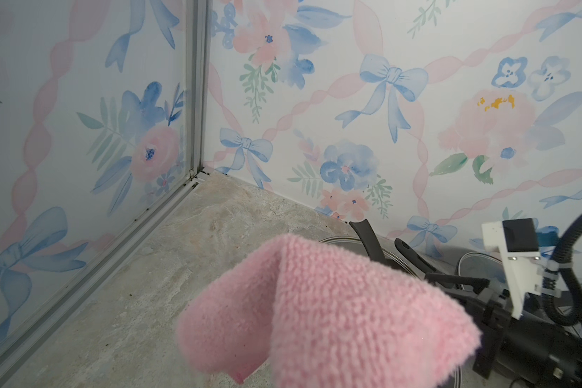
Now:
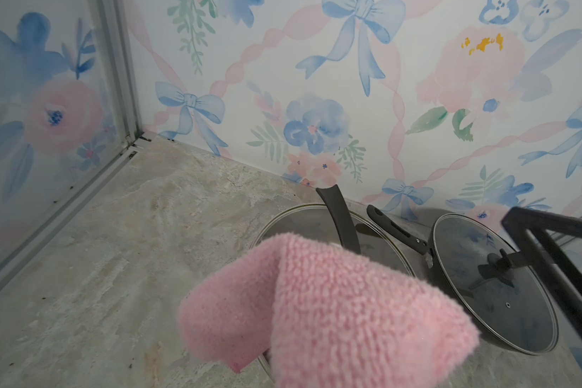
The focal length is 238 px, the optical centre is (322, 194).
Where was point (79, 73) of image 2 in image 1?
[170, 122]
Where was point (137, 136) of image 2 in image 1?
[199, 170]
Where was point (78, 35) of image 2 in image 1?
[175, 95]
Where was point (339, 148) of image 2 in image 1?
[368, 186]
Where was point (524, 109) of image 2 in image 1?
[540, 157]
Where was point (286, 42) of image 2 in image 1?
[329, 99]
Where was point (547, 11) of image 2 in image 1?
[551, 77]
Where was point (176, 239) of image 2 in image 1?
[228, 256]
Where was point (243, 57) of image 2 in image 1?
[293, 110]
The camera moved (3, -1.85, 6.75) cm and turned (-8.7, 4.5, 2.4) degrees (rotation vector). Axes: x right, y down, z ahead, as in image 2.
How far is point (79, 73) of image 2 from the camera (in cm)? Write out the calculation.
Same point in image 1: (170, 122)
Lens distortion: small, but non-square pixels can throw off triangulation
Depth ≈ 40.0 cm
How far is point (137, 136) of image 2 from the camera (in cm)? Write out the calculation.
Same point in image 1: (199, 170)
Lens distortion: small
Corrected for the turn = (199, 170) rotated by (8.7, -4.5, -2.4) degrees = (169, 137)
Shift in x = 169 - 137 = 32 px
Pixels from centre = 169 - 322 = -153 px
Depth = (focal length · move right - pixels from centre · move ahead) / shift = (238 · 3 - (-153) · 6.75) / 32 = (714 - (-1032.75)) / 32 = 1746.75 / 32 = 54.6 cm
